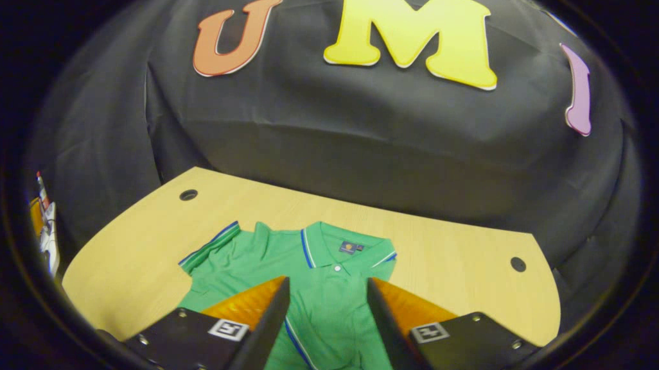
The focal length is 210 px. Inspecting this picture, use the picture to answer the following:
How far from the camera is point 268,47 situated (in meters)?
0.355

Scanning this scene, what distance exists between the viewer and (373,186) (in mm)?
469

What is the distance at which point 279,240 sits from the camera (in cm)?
35.9

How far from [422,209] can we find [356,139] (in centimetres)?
25.3

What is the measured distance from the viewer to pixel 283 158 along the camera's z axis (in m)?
0.489

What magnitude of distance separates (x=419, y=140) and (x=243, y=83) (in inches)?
16.94

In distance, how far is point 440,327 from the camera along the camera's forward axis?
0.060 m

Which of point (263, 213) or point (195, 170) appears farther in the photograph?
point (195, 170)

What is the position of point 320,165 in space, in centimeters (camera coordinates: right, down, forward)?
(-2.0, -5.1, 47.6)

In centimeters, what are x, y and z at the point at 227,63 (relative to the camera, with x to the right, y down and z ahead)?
(-26.7, -36.2, 39.3)

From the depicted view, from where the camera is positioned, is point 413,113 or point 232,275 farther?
point 413,113

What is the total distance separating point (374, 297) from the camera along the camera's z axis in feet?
0.385

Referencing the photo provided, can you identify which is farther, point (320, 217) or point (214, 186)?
point (214, 186)

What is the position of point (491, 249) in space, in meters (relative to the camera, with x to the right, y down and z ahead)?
(0.387, 0.171, 0.353)

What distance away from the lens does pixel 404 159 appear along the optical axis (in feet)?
1.346

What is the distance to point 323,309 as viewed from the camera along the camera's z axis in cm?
24.0

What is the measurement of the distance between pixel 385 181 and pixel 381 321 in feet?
1.261

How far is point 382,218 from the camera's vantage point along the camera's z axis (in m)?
0.451

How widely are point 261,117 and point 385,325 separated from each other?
48.6 centimetres

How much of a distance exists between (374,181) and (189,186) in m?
0.495

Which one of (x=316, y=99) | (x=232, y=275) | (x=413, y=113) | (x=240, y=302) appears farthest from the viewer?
(x=316, y=99)

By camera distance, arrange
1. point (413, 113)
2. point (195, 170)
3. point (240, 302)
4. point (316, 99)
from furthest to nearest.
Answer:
point (195, 170), point (316, 99), point (413, 113), point (240, 302)

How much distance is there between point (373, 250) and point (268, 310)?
0.284 m
